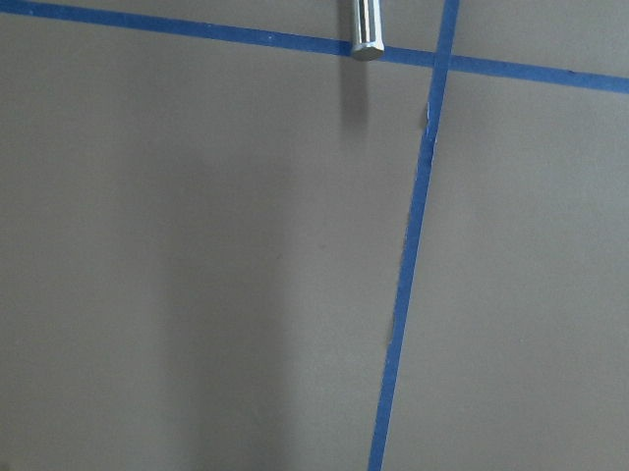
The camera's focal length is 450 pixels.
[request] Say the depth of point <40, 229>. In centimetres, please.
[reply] approx. 33.4 centimetres
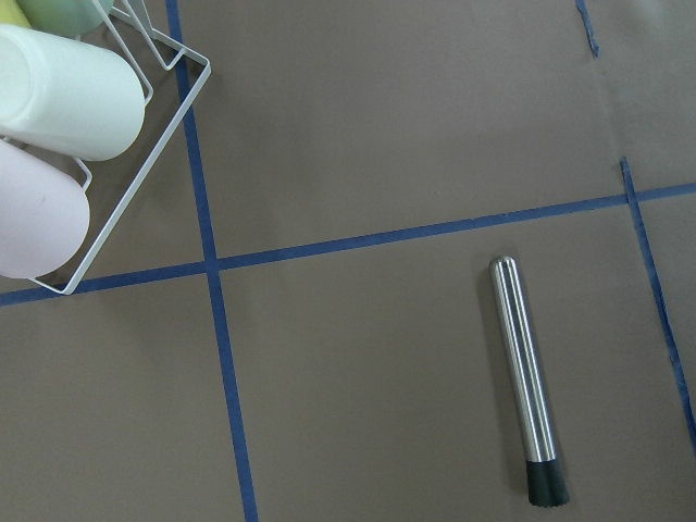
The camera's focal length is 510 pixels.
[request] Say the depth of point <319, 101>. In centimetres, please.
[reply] approx. 45.9 centimetres
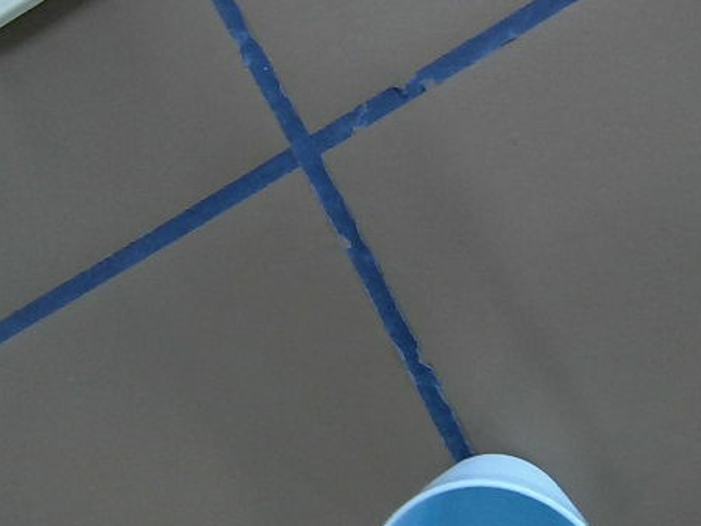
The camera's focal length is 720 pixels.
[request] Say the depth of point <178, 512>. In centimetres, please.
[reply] approx. 32.4 centimetres
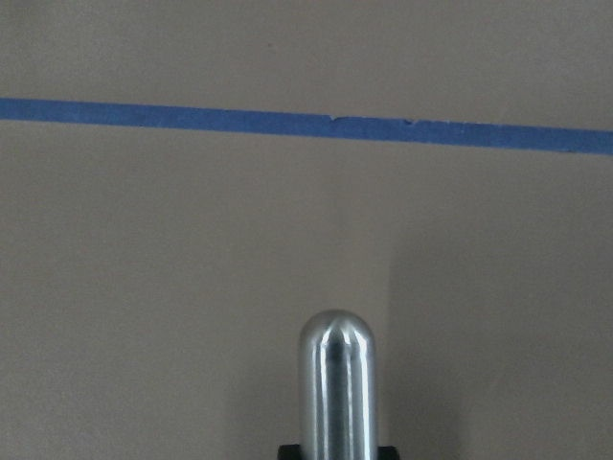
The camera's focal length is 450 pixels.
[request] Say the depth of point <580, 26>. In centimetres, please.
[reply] approx. 18.5 centimetres
